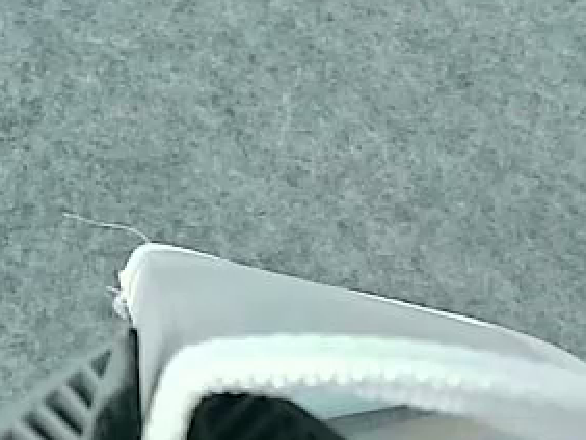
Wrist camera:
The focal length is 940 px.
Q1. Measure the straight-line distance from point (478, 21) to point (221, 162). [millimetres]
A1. 117 mm.

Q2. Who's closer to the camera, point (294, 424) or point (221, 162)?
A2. Point (294, 424).

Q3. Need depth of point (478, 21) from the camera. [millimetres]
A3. 359 mm.

